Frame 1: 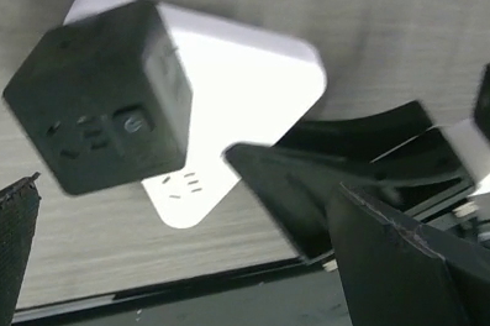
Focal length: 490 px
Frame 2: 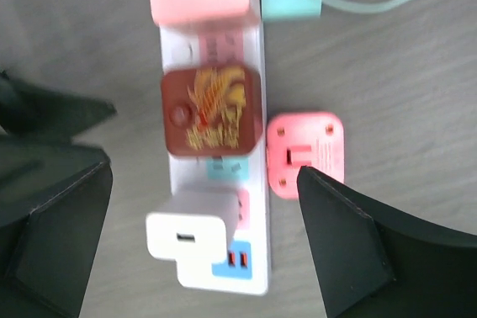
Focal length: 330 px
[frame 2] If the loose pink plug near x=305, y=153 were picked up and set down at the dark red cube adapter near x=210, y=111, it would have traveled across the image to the left.
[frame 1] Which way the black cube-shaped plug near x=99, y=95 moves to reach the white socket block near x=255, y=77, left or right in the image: right.
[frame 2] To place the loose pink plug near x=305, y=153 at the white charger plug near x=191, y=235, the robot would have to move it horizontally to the left in the image.
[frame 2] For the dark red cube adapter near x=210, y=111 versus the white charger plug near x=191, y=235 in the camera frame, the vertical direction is up.
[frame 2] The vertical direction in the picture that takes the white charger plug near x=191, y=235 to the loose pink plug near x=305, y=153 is up.
